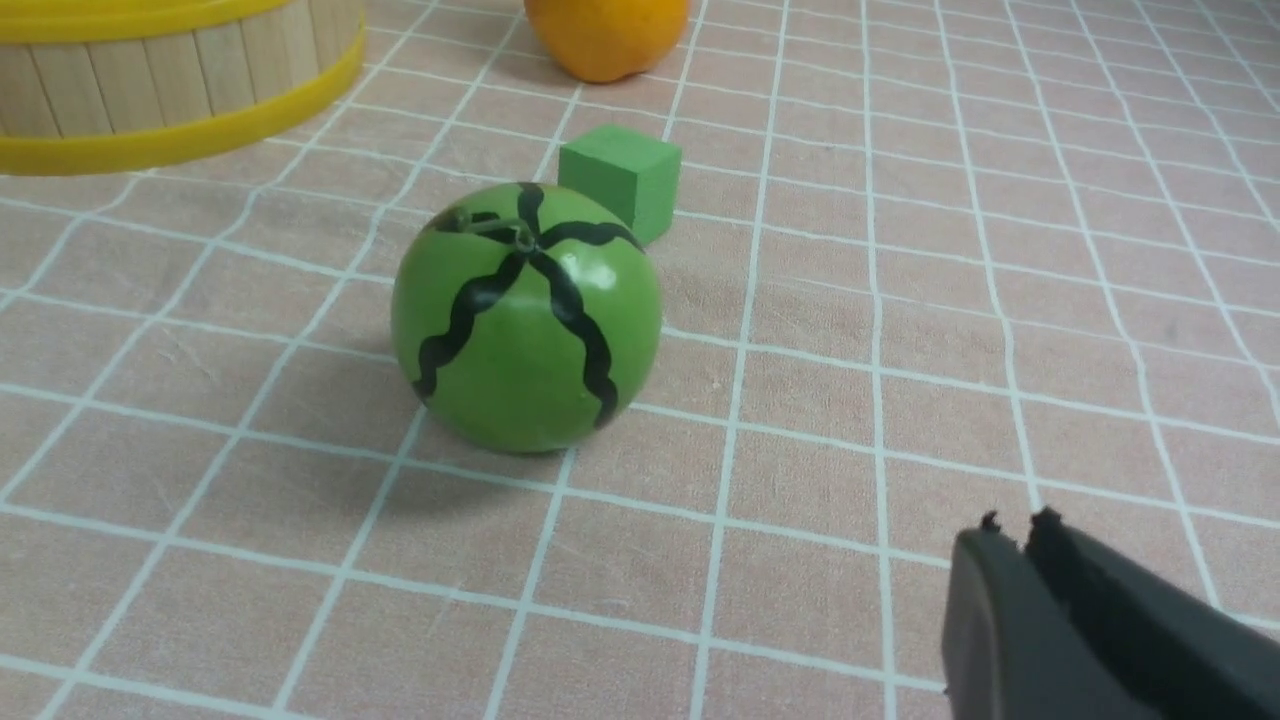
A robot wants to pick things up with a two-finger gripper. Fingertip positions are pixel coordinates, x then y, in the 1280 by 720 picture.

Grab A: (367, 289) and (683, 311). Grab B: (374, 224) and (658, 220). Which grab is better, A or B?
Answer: A

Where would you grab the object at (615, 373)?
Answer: [[365, 299], [681, 338]]

